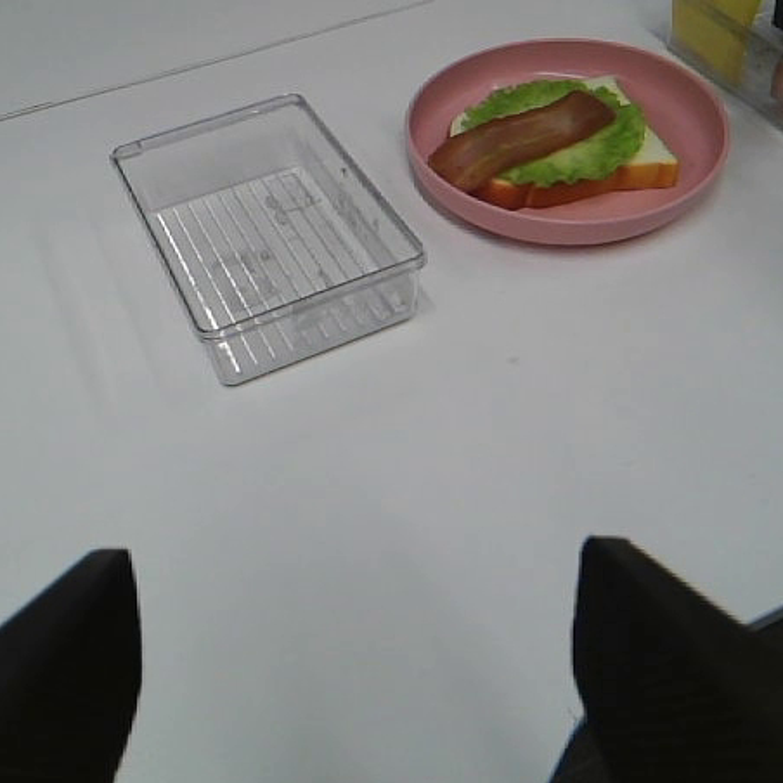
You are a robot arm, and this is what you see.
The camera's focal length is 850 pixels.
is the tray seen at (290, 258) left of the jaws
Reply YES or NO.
YES
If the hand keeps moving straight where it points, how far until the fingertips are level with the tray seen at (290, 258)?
Still 433 mm.
